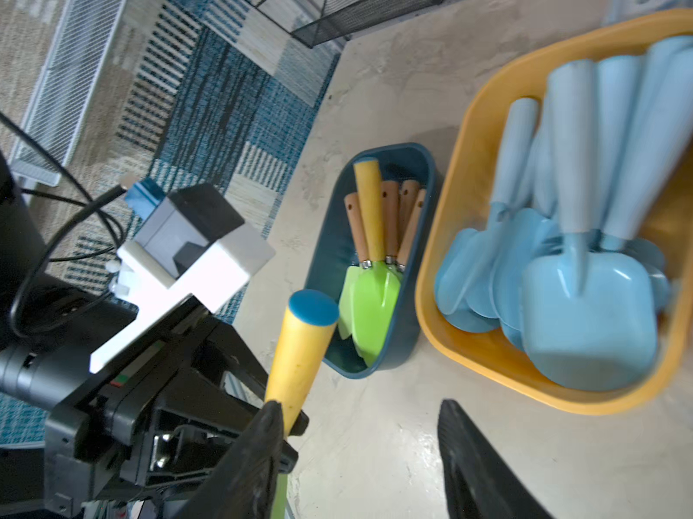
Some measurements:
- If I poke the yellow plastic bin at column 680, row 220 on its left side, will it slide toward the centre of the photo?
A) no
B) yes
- A
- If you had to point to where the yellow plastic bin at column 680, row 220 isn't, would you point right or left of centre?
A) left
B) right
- A
